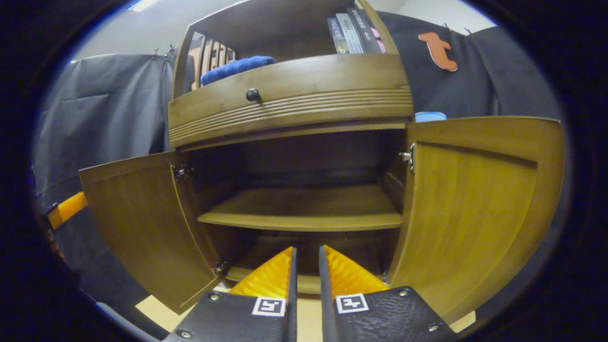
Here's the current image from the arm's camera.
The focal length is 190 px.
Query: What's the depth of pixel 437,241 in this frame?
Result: roughly 18.1 cm
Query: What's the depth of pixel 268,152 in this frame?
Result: roughly 71.2 cm
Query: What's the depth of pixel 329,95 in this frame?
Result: roughly 27.9 cm
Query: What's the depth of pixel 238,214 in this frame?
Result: roughly 45.4 cm
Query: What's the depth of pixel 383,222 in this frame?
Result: roughly 34.4 cm
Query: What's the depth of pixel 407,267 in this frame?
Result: roughly 26.9 cm
